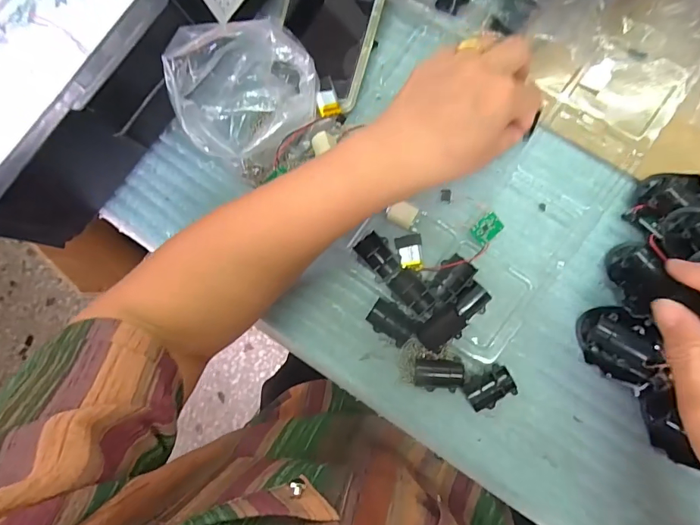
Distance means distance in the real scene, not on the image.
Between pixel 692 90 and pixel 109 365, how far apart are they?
0.45 m

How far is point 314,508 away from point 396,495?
0.07m

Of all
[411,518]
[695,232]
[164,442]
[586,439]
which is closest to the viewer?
[164,442]

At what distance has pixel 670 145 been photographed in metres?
0.34

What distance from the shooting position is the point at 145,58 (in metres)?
0.30

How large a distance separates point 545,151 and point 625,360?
17.4 cm

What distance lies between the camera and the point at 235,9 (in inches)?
14.18

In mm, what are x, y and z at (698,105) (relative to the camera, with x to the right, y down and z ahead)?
(268, -121, 335)

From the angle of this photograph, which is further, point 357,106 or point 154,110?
point 357,106

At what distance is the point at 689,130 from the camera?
335 millimetres

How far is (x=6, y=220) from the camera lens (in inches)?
12.10

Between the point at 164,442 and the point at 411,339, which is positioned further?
the point at 411,339

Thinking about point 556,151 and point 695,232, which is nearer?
point 695,232

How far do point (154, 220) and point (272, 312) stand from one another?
5.40 inches

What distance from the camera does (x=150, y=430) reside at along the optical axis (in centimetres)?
22.9

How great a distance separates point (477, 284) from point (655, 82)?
0.21 m

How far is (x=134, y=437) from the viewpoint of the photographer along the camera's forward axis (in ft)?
0.71

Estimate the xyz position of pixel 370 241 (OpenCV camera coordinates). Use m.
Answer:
(0.017, -0.018, 0.364)

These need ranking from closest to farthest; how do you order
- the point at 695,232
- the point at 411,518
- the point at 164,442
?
the point at 164,442 → the point at 411,518 → the point at 695,232

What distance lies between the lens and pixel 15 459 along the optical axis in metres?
0.18

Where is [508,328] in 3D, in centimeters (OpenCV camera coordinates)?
(12.5, 5.2, 34.2)

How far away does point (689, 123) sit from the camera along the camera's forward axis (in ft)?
1.10

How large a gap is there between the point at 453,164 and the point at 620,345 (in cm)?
19.3
